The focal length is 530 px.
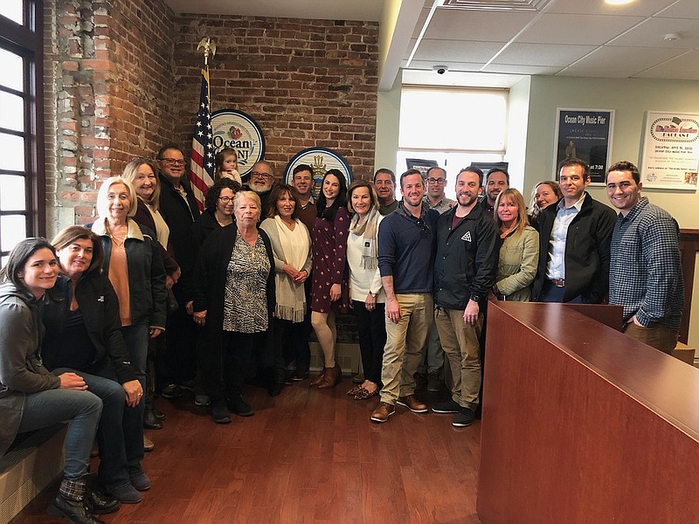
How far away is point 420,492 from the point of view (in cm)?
259

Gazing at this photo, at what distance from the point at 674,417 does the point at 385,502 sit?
176 cm

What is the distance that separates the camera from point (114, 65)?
135 inches

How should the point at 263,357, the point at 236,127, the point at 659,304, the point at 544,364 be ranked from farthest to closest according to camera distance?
1. the point at 236,127
2. the point at 263,357
3. the point at 659,304
4. the point at 544,364

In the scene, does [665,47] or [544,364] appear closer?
[544,364]

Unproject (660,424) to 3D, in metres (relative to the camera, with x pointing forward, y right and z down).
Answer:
(1.02, 0.60, 0.31)

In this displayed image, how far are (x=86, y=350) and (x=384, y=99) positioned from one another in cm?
336

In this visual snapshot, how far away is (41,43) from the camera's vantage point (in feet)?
10.6

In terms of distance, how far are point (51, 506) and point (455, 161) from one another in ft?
16.9

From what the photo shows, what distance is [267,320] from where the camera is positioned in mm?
3439

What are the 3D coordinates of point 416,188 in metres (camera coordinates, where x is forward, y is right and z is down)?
(3.32, 0.42, -0.46)

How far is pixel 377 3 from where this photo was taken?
421 centimetres

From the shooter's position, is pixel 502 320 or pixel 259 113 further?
pixel 259 113

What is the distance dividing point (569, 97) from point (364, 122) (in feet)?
6.46

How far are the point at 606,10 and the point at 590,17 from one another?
0.13 meters

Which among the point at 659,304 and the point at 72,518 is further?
the point at 659,304

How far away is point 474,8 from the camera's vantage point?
3.26 m

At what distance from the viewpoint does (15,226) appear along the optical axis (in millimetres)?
3090

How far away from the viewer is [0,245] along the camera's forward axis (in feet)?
9.59

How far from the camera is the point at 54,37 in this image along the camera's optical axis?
325cm

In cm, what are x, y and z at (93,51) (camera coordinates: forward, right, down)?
(332, -161, -133)

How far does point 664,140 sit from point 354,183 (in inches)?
130

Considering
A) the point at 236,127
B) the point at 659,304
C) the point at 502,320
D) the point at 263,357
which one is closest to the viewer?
the point at 502,320
